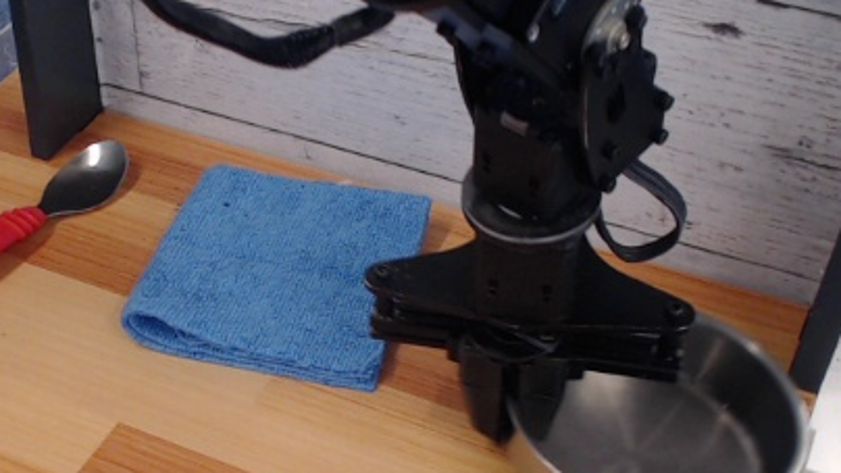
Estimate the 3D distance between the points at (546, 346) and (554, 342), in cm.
0.3
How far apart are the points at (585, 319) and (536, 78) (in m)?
0.11
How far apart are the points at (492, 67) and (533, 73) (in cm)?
5.3
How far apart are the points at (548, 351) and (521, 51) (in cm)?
14.1
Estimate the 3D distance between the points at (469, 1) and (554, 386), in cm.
17.2
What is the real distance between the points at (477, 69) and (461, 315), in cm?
9.2
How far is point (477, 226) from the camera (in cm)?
36.3
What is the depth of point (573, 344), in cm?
40.6
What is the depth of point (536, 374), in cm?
41.0
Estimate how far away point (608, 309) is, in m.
0.40
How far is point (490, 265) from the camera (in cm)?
38.1
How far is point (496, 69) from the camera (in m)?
0.36
